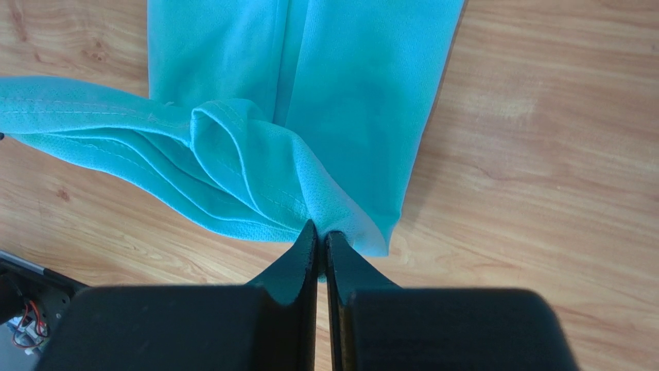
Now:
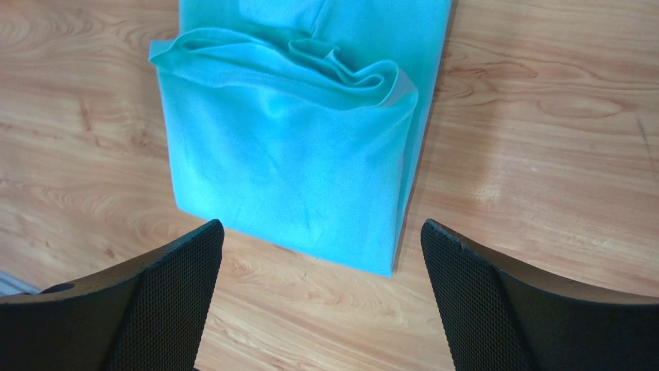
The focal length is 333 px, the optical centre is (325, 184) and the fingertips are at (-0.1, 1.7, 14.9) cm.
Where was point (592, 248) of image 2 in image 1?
[633, 170]
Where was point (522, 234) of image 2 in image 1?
[554, 157]
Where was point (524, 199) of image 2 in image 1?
[562, 116]
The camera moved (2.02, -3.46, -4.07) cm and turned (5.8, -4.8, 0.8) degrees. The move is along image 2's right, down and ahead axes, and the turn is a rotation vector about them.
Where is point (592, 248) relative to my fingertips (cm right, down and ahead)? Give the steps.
Match in image 1: (633, 170)
Lens distortion: small
With the camera's turn undone = (633, 170) rotated by (-5.8, 4.8, -0.8) degrees = (689, 199)
Parallax in x = 689 − 592 = 97 px
Pixels from centre = 689 − 325 = 364 px
Depth = (focal length × move right − pixels from centre × move ahead) / parallax = (333 × 2.02 − 364 × (-4.07)) / 97 = (672.66 − (-1481.48)) / 97 = 2154.14 / 97 = 22.2 cm
Right of the camera ≈ 18.1 cm
Down from the camera ≈ 4.3 cm
Offset = (right, down, depth) − fingertips = (18.1, 4.3, 22.2) − (-0.1, 1.7, 14.9) = (18.2, 2.6, 7.3) cm
Between the fingers? no
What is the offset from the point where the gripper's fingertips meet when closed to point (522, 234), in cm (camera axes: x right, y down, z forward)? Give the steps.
Match in image 1: (554, 157)
Lens distortion: small
With the camera's turn undone = (554, 157) rotated by (-5.8, 4.8, -0.8) degrees = (597, 187)
Parallax in x = 597 − 522 = 75 px
Pixels from centre = 597 − 325 = 272 px
Depth = (focal length × move right − pixels from centre × move ahead) / parallax = (333 × 2.02 − 272 × (-4.07)) / 75 = (672.66 − (-1107.04)) / 75 = 1779.7 / 75 = 23.7 cm
Right of the camera ≈ 14.2 cm
Down from the camera ≈ 3.6 cm
Offset = (right, down, depth) − fingertips = (14.2, 3.6, 23.7) − (-0.1, 1.7, 14.9) = (14.3, 1.9, 8.8) cm
Between the fingers? no
